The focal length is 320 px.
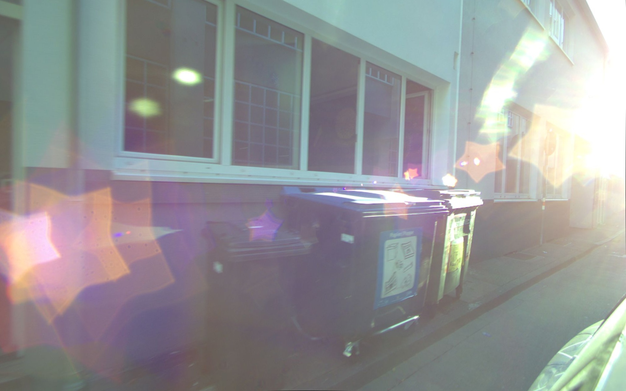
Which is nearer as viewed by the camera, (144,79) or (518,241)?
(144,79)

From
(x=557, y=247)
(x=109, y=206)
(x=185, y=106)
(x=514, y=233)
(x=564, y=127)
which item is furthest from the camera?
(x=564, y=127)

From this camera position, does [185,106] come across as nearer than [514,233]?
Yes

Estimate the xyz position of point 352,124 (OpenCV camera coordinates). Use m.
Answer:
(2.03, -3.02, 15.05)

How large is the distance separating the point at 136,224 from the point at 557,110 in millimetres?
10637

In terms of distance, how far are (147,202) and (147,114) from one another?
699 millimetres

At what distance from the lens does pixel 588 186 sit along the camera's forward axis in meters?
13.9

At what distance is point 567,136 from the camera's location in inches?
406

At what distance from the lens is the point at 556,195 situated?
381 inches

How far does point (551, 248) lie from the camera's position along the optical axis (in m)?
7.88

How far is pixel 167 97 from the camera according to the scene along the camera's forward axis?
2638 millimetres

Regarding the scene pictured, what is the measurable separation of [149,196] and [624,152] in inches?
1057

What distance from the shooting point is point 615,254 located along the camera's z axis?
7914 mm

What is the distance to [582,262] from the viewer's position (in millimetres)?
7085

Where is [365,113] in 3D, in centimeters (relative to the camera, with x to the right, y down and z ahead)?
(73, -97, 418)

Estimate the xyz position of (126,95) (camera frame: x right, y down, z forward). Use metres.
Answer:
(-1.37, -0.69, 2.43)

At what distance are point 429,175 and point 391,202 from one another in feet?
10.7

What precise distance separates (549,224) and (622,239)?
14.7 ft

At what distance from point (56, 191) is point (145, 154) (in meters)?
0.68

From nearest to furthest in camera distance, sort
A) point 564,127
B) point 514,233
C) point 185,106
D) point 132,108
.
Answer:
point 132,108 < point 185,106 < point 514,233 < point 564,127

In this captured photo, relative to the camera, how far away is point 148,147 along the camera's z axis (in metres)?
2.59

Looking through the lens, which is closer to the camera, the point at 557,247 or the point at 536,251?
the point at 536,251

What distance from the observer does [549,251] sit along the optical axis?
7446 mm
